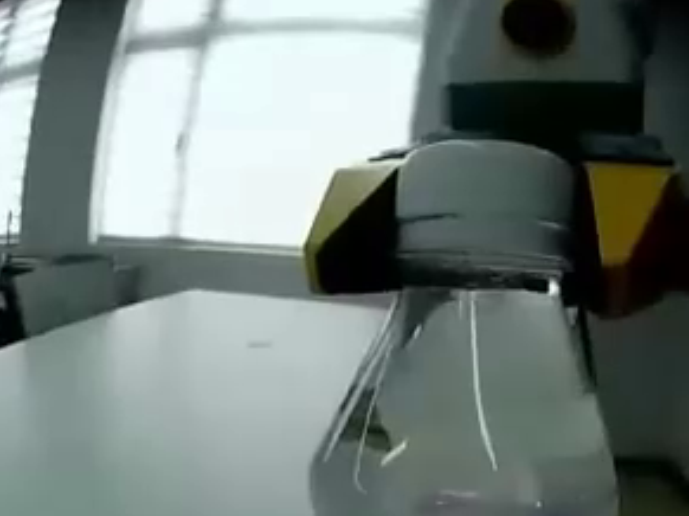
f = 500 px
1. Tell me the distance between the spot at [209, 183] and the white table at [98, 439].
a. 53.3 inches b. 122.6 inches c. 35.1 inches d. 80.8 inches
d
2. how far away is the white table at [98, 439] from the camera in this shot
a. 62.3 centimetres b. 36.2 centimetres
a
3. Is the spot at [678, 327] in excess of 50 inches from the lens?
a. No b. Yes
b
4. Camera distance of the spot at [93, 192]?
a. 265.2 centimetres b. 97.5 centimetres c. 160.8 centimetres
a
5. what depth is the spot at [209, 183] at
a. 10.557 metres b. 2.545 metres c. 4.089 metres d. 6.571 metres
b
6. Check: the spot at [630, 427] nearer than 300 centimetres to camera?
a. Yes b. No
a
